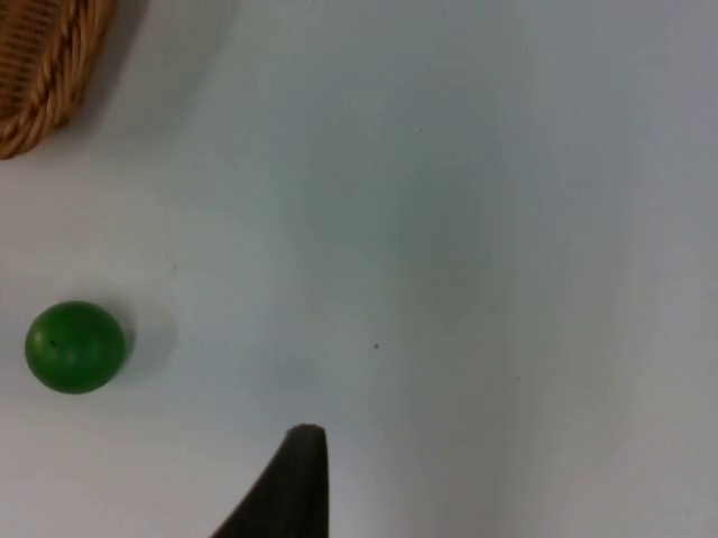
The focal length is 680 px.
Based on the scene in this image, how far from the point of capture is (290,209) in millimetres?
370

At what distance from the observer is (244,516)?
8.4 centimetres

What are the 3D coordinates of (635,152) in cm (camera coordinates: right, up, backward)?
(15.2, 7.4, -37.7)

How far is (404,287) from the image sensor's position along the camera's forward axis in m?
0.361

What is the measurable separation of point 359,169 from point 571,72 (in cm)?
13.2

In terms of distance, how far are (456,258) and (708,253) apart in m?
0.133

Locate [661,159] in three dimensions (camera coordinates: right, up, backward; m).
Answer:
(0.165, 0.070, -0.376)

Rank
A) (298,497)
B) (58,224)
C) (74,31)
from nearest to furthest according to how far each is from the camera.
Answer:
(298,497), (74,31), (58,224)

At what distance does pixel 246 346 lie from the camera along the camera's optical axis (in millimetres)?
355

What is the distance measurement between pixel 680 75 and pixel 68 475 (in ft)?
1.278

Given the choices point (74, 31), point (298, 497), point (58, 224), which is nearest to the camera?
point (298, 497)

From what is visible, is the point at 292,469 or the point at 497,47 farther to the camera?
the point at 497,47

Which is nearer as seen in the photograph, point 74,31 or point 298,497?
point 298,497

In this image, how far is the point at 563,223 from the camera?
14.51 inches

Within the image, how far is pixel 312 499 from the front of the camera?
0.293 ft

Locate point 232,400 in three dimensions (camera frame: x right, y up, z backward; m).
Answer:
(-0.064, -0.057, -0.350)

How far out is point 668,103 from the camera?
0.383 m

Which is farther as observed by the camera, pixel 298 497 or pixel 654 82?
pixel 654 82

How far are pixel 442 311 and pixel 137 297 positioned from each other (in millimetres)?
160

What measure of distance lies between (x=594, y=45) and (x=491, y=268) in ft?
0.471

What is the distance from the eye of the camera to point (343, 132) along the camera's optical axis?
37.9 centimetres

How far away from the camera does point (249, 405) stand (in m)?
0.349

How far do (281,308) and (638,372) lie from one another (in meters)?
0.187
